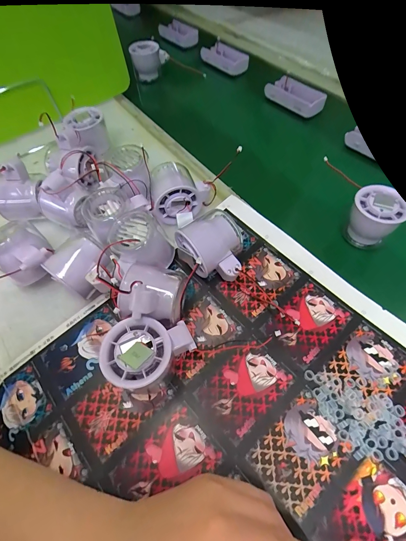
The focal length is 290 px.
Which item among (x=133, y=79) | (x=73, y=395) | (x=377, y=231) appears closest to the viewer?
(x=73, y=395)

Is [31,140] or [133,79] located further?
[133,79]

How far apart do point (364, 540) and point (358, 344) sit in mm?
148

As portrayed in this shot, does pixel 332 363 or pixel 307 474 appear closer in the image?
pixel 307 474

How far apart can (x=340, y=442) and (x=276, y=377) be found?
7.0cm

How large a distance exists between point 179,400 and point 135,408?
0.041m

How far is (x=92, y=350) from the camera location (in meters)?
0.296

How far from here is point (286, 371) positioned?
0.904 feet

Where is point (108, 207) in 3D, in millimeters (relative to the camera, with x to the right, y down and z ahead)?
(-116, -77, 354)

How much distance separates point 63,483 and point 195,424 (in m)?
0.108

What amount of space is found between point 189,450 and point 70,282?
0.195 meters

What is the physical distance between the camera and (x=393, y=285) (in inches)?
16.82

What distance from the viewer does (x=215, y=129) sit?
78.0cm

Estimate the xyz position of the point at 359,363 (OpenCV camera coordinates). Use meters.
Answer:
(0.149, 0.088, 0.274)

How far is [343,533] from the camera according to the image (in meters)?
0.212

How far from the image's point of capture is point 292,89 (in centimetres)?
54.3

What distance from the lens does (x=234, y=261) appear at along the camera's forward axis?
30.3 cm

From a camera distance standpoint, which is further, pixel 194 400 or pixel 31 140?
pixel 31 140

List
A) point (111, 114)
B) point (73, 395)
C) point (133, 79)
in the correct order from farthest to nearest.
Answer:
point (133, 79) → point (111, 114) → point (73, 395)

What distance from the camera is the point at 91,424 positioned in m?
0.261

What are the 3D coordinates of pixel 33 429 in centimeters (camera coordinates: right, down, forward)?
(-15.4, 14.5, 26.2)

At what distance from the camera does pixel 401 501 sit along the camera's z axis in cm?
21.9
